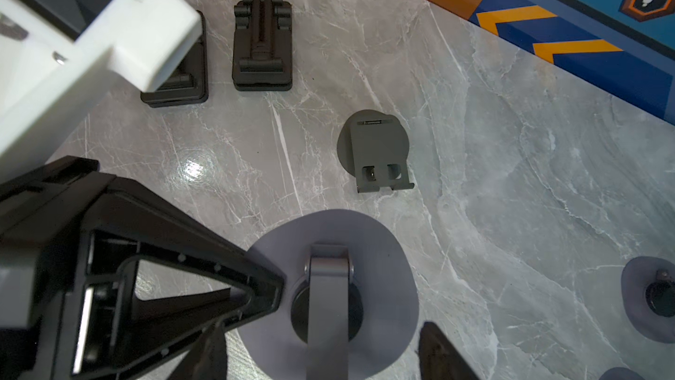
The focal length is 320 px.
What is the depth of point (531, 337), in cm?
33.7
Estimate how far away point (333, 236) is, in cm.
15.2
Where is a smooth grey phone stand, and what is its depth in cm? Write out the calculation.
Pixel: (373, 141)
Edges: (368, 109), (378, 190)
Span in pixels = sqrt((378 - 368)^2 + (190 - 109)^2) = 82 px
Actual span: about 9.0 cm
Depth = focal length * actual span / span in pixels = 320 * 9.0 / 82 = 35.1 cm
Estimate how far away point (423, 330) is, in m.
0.093
